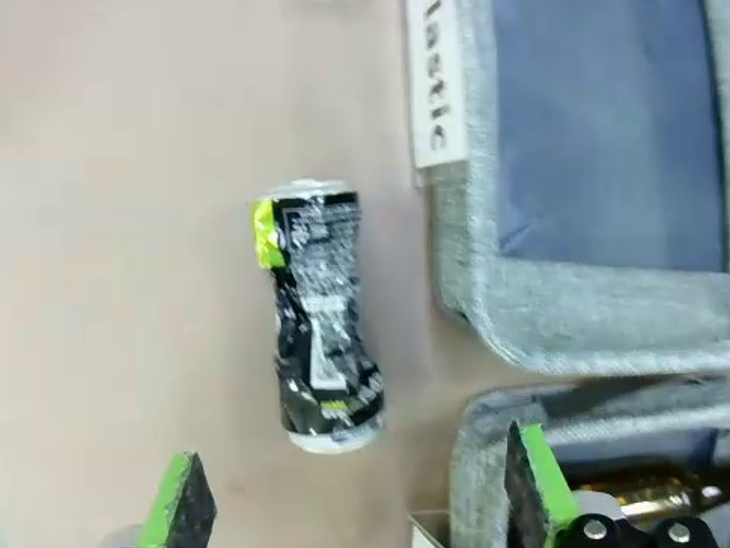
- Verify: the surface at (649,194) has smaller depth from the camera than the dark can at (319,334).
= No.
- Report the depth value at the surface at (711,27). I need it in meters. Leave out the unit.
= 0.29
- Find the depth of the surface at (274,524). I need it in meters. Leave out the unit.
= 0.31
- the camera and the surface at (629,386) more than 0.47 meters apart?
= No.
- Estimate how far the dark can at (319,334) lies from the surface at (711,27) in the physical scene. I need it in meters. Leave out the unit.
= 0.33
